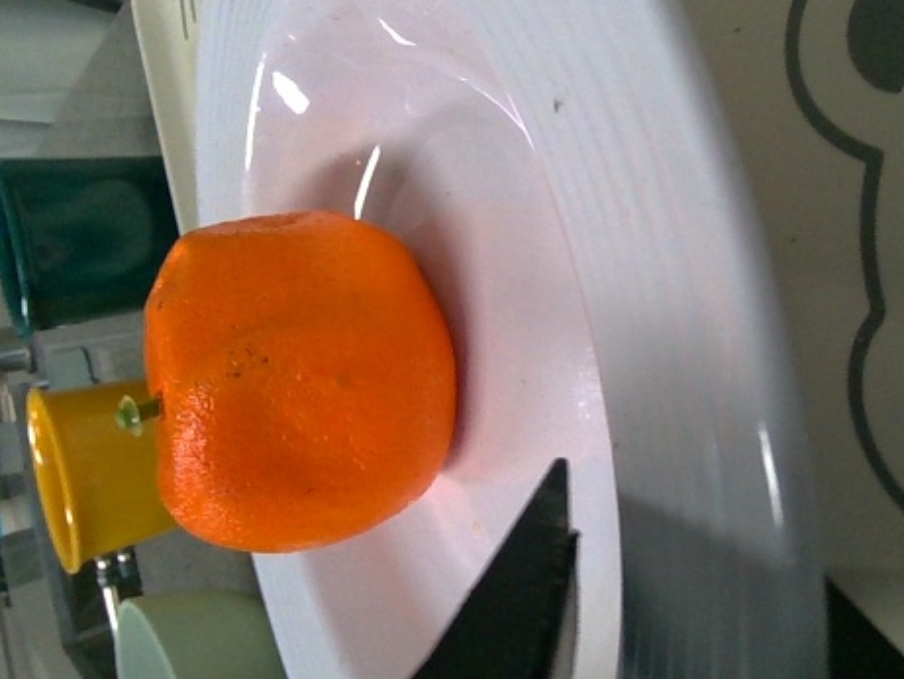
Q: Would packing the orange seen at (x=299, y=350) away shrink the tally of items left of the gripper in the camera's view?
A: yes
Q: Viewed in portrait after a clockwise quarter-turn, does the orange seen at (x=299, y=350) lie toward the top or bottom?
A: top
